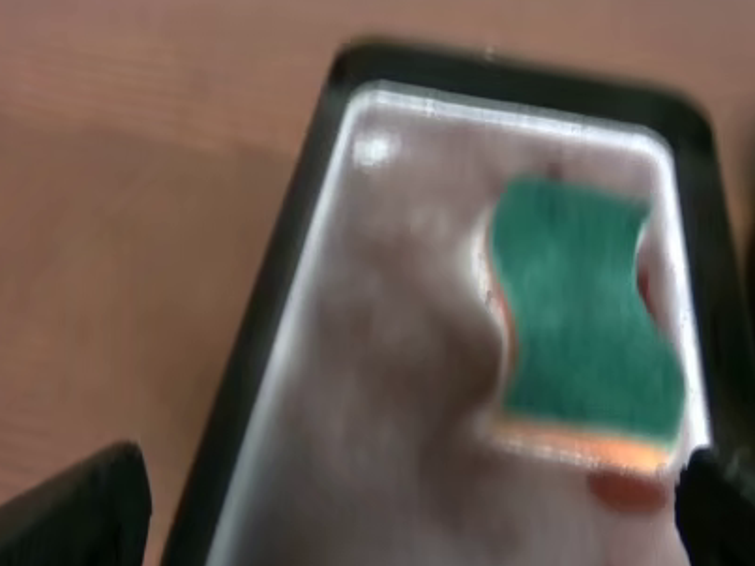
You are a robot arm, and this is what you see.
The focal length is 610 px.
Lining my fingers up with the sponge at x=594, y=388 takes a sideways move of seven centimetres to the right.
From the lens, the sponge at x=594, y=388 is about twenty-four centimetres away.
